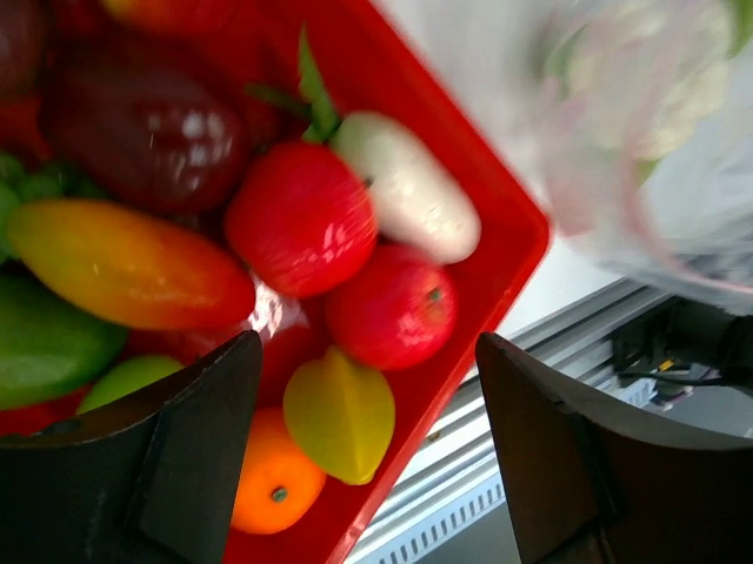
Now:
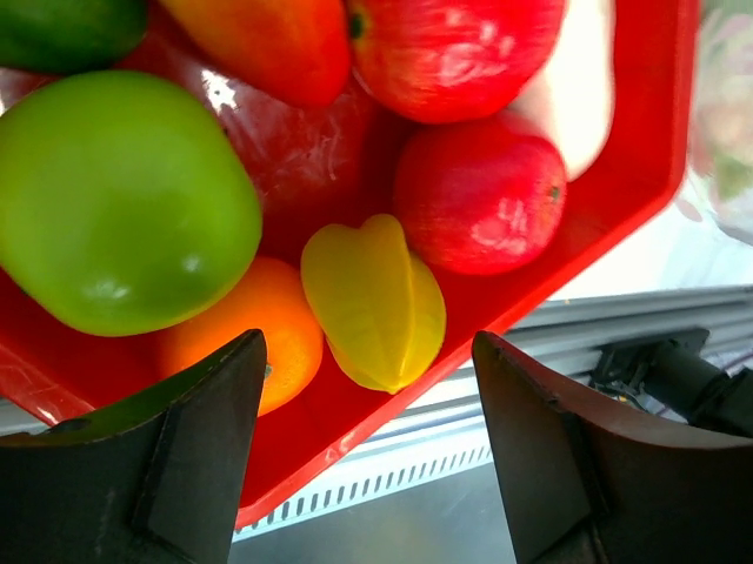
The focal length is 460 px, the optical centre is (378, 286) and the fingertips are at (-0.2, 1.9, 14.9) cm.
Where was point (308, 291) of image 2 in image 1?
[290, 426]
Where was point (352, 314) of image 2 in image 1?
[322, 433]
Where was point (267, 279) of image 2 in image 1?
[265, 424]
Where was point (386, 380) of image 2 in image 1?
[352, 478]
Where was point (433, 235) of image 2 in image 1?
[367, 352]
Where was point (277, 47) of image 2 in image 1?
[190, 308]
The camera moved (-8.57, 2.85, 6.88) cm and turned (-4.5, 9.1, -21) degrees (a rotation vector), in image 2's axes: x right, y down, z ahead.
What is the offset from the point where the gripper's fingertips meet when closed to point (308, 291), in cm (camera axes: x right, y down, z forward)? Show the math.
Same point in image 1: (290, 426)
Lens distortion: small
With the camera's turn undone = (290, 426) rotated by (4.5, -9.1, 21) degrees = (175, 339)
Parallax in x = 175 - 308 = -133 px
Pixels from centre = 175 - 378 = -203 px
Depth = (focal length * move right - pixels from centre * move ahead) / parallax = (460 * (-8.57) - (-203) * 6.88) / (-133) = (-3942.2 - (-1396.64)) / (-133) = -2545.56 / (-133) = 19.1 cm
Right of the camera = (x - centre x) * depth / focal length = (308 - 378) * 19.1 / 460 = -2.9 cm
Down from the camera = (y - centre y) * depth / focal length = (291 - 286) * 19.1 / 460 = 0.2 cm
From the fingertips = (right, down, depth) - fingertips = (-2.9, 0.2, 19.1) - (-0.2, 1.9, 14.9) = (-2.7, -1.7, 4.2) cm
Would the fingertips close on that exact spot? no
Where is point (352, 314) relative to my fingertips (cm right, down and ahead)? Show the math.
Same point in image 1: (322, 433)
Lens distortion: small
With the camera's turn undone = (322, 433) rotated by (4.5, -9.1, 21) degrees = (205, 356)
Parallax in x = 205 - 352 = -147 px
Pixels from centre = 205 - 378 = -173 px
Depth = (focal length * move right - pixels from centre * move ahead) / parallax = (460 * (-8.57) - (-173) * 6.88) / (-147) = (-3942.2 - (-1190.24)) / (-147) = -2751.96 / (-147) = 18.7 cm
Right of the camera = (x - centre x) * depth / focal length = (352 - 378) * 18.7 / 460 = -1.1 cm
Down from the camera = (y - centre y) * depth / focal length = (314 - 286) * 18.7 / 460 = 1.1 cm
From the fingertips = (right, down, depth) - fingertips = (-1.1, 1.1, 18.7) - (-0.2, 1.9, 14.9) = (-0.9, -0.8, 3.8) cm
Would the fingertips close on that exact spot? no
